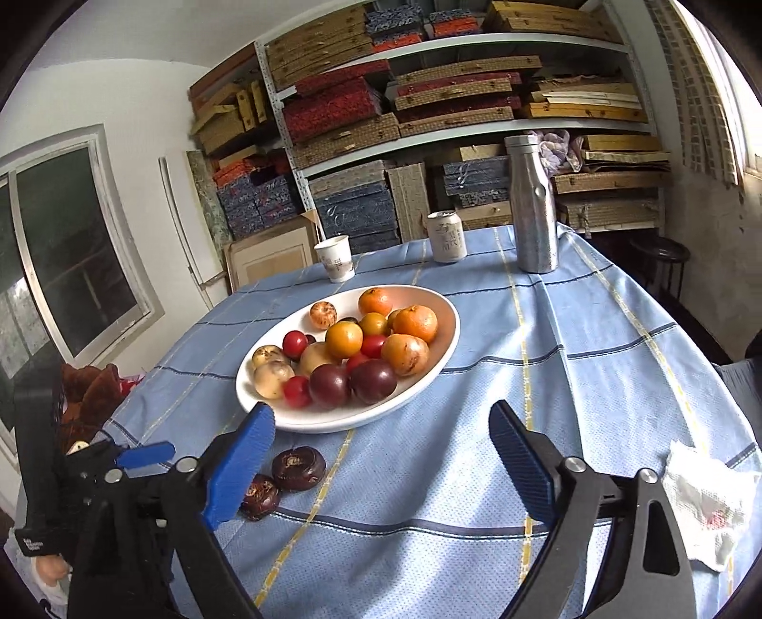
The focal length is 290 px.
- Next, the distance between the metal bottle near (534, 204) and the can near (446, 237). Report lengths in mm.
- about 173 mm
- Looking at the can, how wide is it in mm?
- about 66 mm
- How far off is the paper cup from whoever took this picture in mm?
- about 570 mm
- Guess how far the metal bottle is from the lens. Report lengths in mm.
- about 357 mm
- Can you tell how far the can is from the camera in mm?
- about 494 mm
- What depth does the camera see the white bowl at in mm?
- about 217 mm
